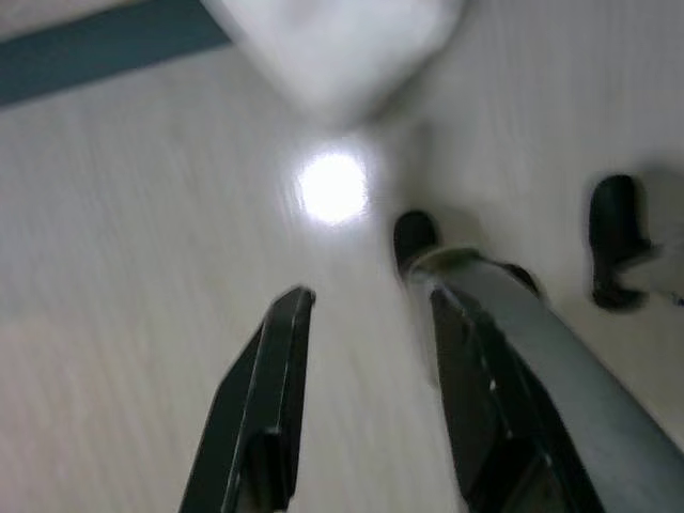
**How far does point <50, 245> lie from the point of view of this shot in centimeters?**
Point <50, 245> sits about 71.5 centimetres away.

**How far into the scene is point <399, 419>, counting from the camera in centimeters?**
Close to 74.7 centimetres.

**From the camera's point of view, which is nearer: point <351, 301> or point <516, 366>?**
Point <516, 366>, I think.

